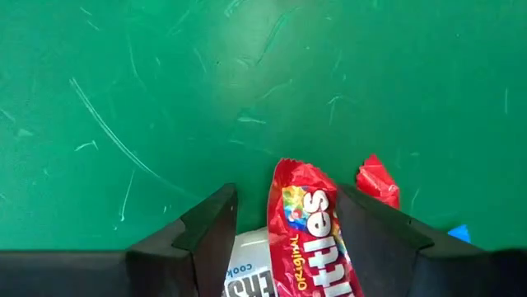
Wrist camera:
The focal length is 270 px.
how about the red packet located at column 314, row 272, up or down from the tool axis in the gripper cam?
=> down
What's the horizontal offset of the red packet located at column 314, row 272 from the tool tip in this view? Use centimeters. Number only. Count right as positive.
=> +0.9
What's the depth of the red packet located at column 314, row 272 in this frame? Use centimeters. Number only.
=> 10.1
